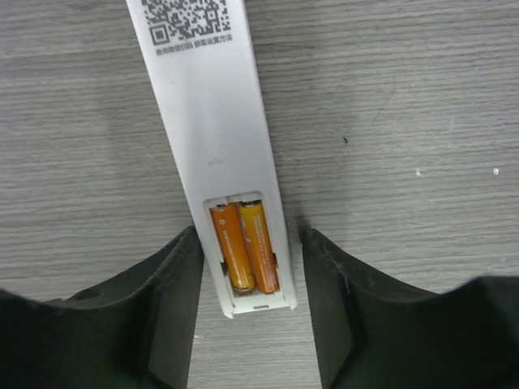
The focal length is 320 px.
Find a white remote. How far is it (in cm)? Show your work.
Position in the image: (212, 121)
Edge pixels: (175, 161), (270, 143)
Size in pixels = sqrt((270 - 175)^2 + (161 - 143)^2) = 97 px
Physical size: about 3.5 cm
Distance = focal length * physical size / size in pixels = 320 * 3.5 / 97 = 11.5 cm
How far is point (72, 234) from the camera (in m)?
0.151
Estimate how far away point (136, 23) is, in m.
0.097
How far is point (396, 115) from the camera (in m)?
0.129
